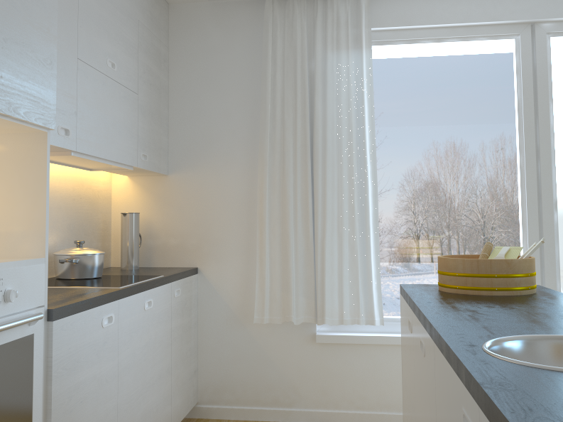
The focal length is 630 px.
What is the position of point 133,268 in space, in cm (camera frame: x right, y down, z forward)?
(-92, 36, 390)

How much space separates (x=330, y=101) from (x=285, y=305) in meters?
1.29

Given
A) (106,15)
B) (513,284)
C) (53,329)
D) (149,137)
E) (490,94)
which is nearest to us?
(53,329)

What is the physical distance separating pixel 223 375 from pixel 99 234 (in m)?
1.19

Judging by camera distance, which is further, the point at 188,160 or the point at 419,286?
the point at 188,160

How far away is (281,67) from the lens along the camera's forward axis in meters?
3.99

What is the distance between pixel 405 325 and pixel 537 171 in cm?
185

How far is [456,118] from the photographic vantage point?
157 inches

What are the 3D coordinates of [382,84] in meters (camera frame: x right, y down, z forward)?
(0.65, -0.82, 4.05)

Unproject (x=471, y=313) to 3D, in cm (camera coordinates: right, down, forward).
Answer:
(58, 31, 197)

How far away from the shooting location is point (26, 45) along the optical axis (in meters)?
1.89

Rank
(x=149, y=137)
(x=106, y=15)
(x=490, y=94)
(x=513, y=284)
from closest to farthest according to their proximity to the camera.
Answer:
1. (x=513, y=284)
2. (x=106, y=15)
3. (x=149, y=137)
4. (x=490, y=94)

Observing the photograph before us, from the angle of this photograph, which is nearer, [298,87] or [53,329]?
[53,329]

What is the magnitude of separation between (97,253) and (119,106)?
2.53ft

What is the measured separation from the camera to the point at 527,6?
387 centimetres

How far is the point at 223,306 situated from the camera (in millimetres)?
4042

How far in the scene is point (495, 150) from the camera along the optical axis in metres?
3.97

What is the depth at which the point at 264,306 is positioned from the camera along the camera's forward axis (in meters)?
3.92

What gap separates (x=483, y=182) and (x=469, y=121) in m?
0.39

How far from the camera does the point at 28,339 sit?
1.96m

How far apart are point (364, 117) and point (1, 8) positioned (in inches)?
99.1

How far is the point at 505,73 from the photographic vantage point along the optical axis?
13.0ft

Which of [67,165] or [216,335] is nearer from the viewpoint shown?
[67,165]
